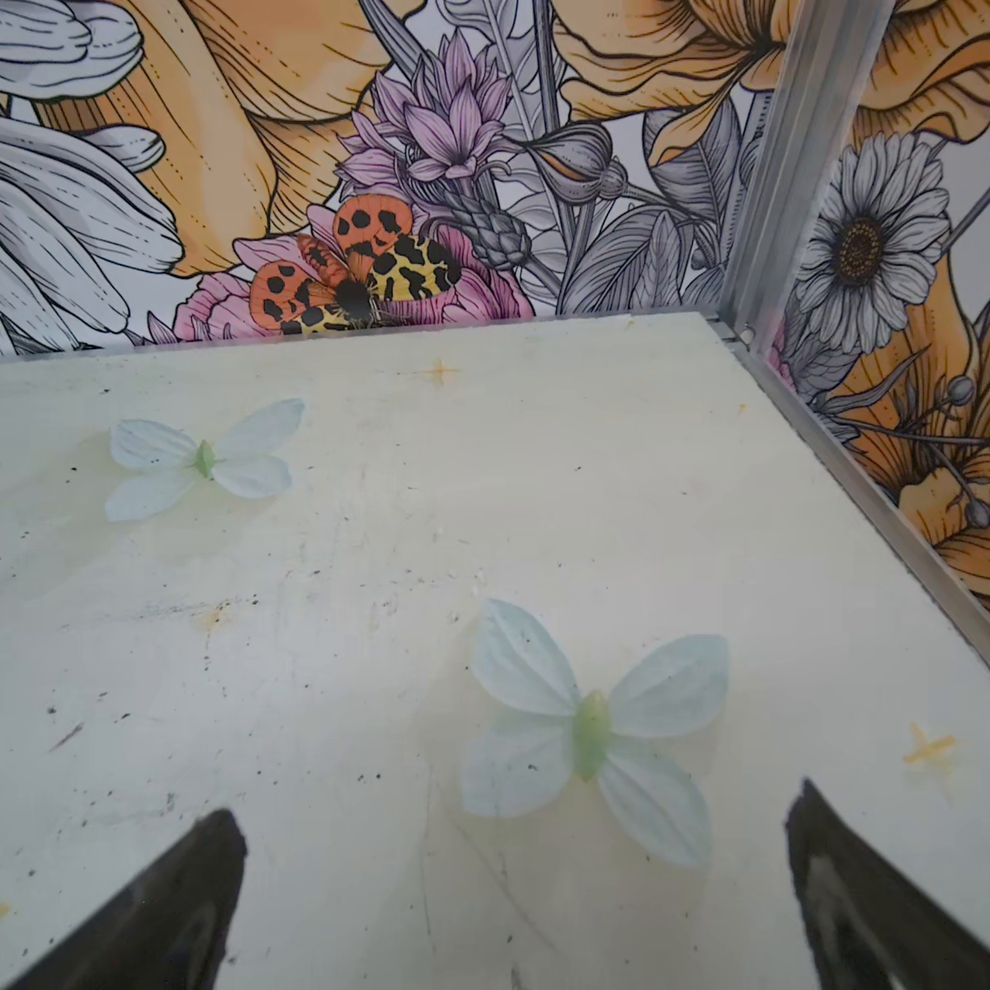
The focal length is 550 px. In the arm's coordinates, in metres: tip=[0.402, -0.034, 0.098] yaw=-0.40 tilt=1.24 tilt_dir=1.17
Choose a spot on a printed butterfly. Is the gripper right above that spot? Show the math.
Printed butterfly: at (314, 297)
Going straight down, the gripper lands at: (509, 947)
Gap right in the image ≈ -0.144 m
Gap up in the image ≈ 0.365 m
Image right, in the arm's axes = (cos(yaw), sin(yaw)) = (cos(-0.40), sin(-0.40)) = (0.921, -0.389)
Image up, in the arm's axes = (-sin(yaw), cos(yaw)) = (0.389, 0.921)
Move = gap right × image right + gap up × image up = -0.144 × (0.921, -0.389) + 0.365 × (0.389, 0.921) = (0.009, 0.392) m
New position = tip + move = (0.402, -0.034) + (0.009, 0.392) = (0.411, 0.358) m
Distance to move = √(0.009² + 0.392²) = 0.392 m
Lined up (within 0.02 m)? 0.392 ≥ 0.02, so no
